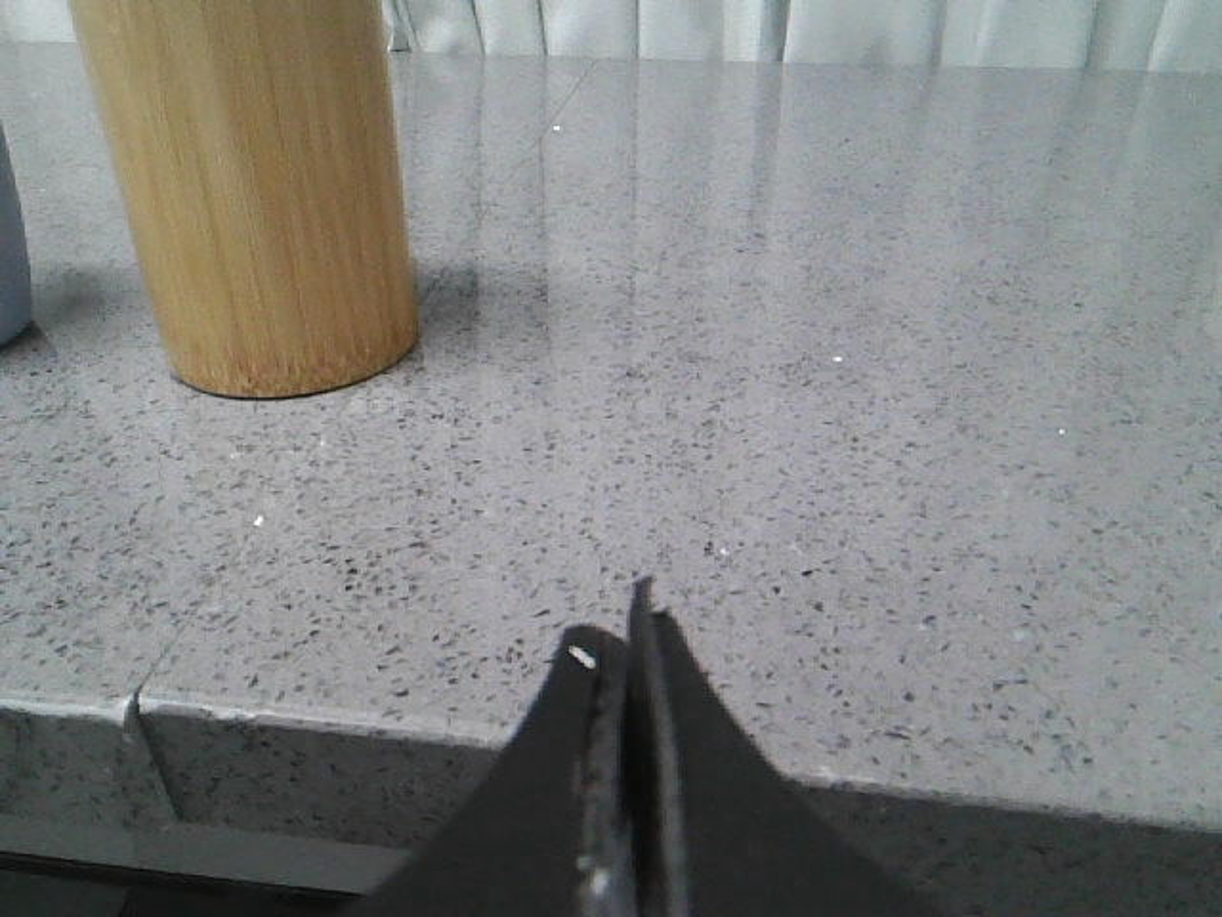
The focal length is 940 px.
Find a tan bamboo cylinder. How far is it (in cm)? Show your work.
Pixel: (249, 119)
Endpoints: (126, 204), (397, 171)
Apparent span = √((397 - 126)² + (204 - 171)²) = 273 px
True span ≈ 7.5 cm
Depth = focal length × true span / apparent span = 940 × 7.5 / 273 = 25.8 cm
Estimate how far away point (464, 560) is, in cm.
22.2
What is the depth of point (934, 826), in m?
0.17
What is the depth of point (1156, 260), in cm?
37.6
